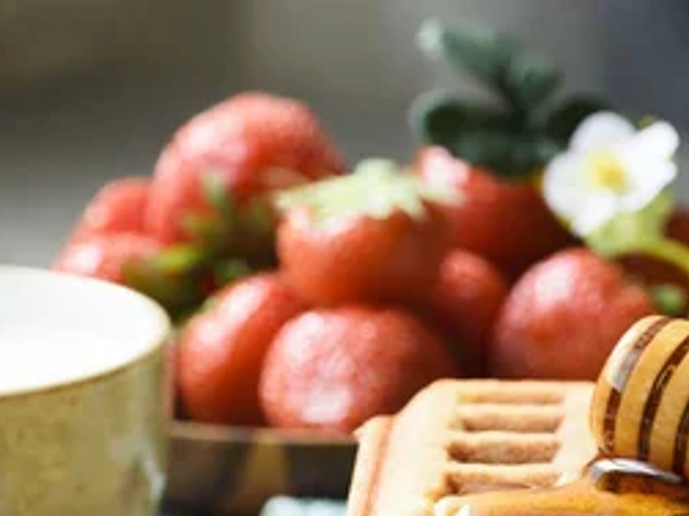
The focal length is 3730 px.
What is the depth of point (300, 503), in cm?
72.2
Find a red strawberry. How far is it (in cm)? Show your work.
Pixel: (349, 366)
Edges: (262, 388), (443, 344)
Span in the image = sqrt((443 - 262)^2 + (388 - 344)^2) = 186 px
Physical span ≈ 3.7 cm
Distance = focal length * physical span / span in the image = 3730 * 3.7 / 186 = 74.2 cm
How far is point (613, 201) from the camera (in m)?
0.777
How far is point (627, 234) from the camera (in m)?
0.787
